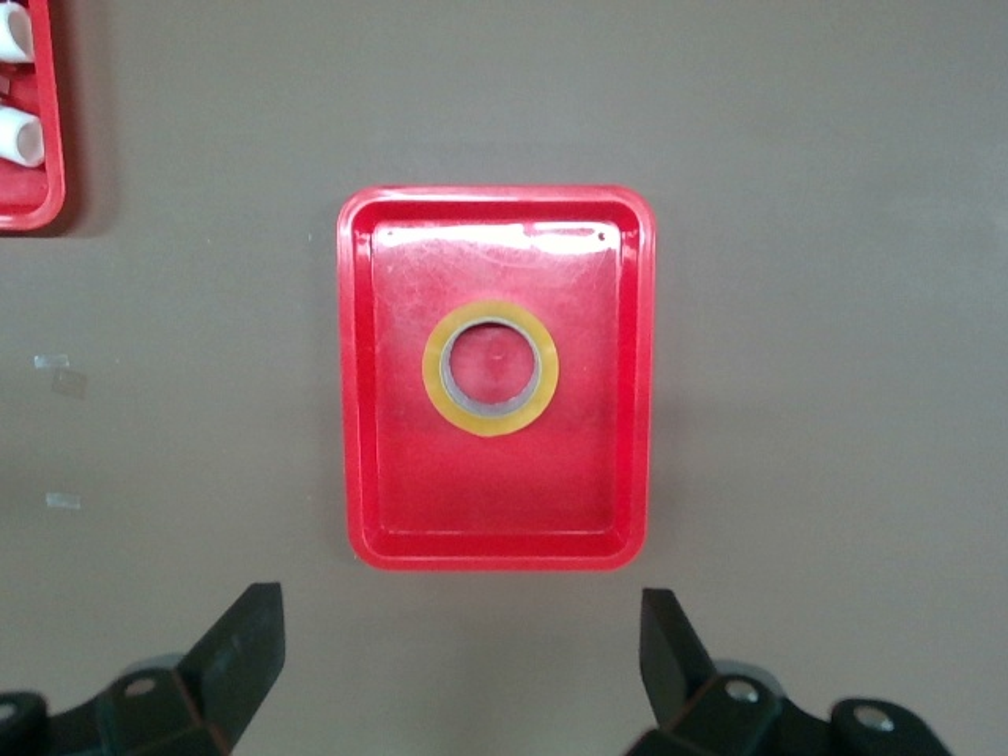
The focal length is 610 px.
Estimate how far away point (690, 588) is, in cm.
57.7
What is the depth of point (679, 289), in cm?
53.8
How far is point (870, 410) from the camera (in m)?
0.552
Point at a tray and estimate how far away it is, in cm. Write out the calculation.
Location: (495, 202)
Opposite edges: (496, 186), (496, 569)
Size in the image = 569 - 186 = 383 px
Physical size ≈ 33.0 cm
Depth = focal length × physical size / size in the image = 610 × 33.0 / 383 = 52.6 cm
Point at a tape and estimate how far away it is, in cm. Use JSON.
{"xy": [489, 367], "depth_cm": 54.8}
